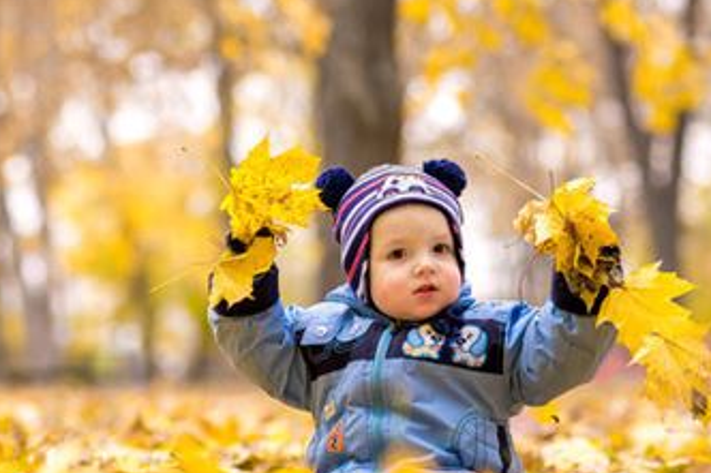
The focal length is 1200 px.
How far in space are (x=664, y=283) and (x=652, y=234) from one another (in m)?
9.99

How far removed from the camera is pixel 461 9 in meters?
9.11

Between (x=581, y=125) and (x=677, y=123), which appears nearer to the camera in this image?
(x=677, y=123)

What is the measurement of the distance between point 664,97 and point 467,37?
1580mm

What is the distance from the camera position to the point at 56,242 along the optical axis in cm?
2705

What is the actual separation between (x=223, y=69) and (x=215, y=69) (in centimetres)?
33

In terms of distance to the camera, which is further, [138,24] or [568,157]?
[568,157]

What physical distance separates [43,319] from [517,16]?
35.0 feet

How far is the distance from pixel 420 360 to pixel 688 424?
1.92 m

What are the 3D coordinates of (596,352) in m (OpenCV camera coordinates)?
(0.48, 0.23, 2.44)

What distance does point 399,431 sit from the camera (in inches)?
97.0

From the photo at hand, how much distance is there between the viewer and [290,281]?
3393 centimetres

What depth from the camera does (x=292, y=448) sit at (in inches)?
135

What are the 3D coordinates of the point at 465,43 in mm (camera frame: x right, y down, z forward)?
(841, -1477, 9329)

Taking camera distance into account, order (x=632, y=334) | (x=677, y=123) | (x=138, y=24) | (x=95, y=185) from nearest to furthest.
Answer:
(x=632, y=334) < (x=677, y=123) < (x=138, y=24) < (x=95, y=185)

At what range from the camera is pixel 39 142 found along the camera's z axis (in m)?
16.9

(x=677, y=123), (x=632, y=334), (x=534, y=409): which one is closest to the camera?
(x=632, y=334)

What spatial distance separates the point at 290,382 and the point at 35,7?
46.1ft

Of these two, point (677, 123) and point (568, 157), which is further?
point (568, 157)

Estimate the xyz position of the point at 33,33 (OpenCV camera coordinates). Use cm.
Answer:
(-433, -273, 1594)

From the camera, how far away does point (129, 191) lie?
21.2 metres

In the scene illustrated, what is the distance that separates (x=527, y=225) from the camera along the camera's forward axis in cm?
248

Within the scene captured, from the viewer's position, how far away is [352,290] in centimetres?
284
